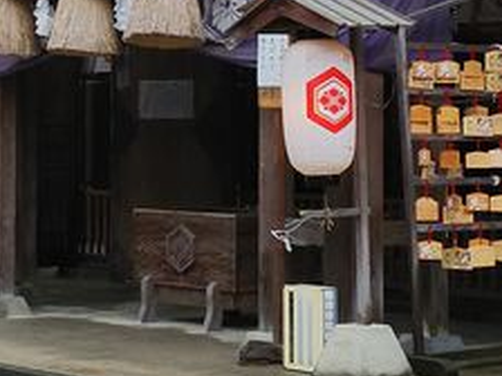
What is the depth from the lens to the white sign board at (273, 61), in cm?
921.1
